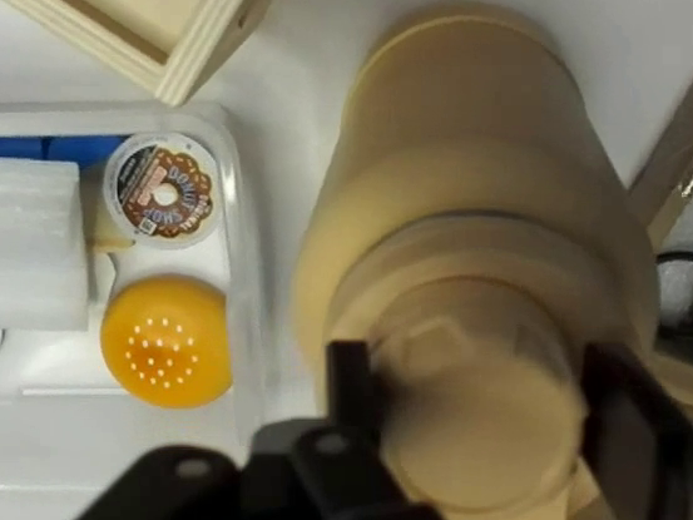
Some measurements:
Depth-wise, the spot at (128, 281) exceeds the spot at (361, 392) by 12 inches.
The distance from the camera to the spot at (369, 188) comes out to 8 inches.
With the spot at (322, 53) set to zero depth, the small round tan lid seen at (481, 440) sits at -10 inches.
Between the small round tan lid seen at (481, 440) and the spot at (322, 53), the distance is 11 inches.
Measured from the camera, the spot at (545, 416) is 6 inches away.
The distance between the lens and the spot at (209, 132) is 15 inches.
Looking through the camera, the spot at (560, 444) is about 6 inches away.
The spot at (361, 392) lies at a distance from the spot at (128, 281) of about 13 inches.
